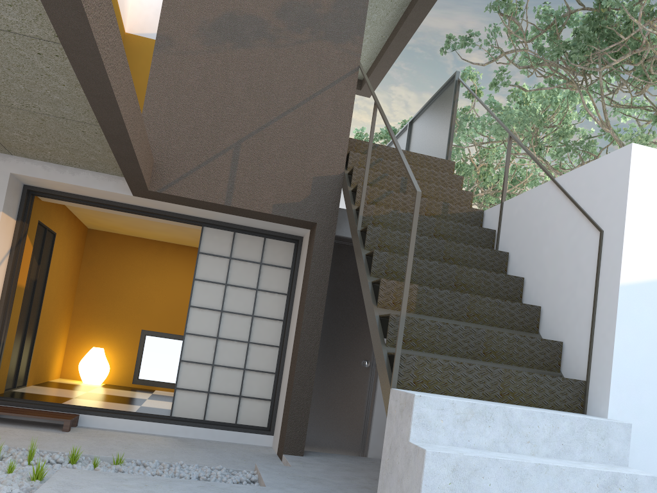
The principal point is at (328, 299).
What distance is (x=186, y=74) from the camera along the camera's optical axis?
4.75 meters

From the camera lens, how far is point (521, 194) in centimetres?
421

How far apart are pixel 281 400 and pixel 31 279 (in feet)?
9.40

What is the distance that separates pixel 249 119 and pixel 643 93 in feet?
14.7

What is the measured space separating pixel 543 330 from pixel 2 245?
434 cm

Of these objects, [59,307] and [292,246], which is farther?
[59,307]

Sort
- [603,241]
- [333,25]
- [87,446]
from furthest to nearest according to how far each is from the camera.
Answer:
[333,25] > [87,446] > [603,241]

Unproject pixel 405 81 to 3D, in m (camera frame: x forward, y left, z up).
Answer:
(17.99, -2.46, 6.93)

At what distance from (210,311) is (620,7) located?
4.85 meters

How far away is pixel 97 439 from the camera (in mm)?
4524

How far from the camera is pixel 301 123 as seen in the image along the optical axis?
4.94 metres

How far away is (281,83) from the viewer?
4926 millimetres

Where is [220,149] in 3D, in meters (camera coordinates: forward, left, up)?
(4.77, 0.91, 1.26)

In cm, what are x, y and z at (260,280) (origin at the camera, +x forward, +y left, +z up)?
(555, 66, 19)

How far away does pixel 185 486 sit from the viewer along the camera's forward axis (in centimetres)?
323

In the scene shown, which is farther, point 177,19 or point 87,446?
point 177,19

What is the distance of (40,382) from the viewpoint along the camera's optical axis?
262 inches

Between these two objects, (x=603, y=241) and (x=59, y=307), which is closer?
(x=603, y=241)

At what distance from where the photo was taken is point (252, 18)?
16.1 ft

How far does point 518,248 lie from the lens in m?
4.12

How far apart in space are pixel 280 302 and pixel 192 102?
78.2 inches

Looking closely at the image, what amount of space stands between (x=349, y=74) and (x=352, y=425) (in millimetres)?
3193

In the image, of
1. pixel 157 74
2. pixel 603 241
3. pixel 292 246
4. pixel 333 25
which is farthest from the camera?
pixel 292 246
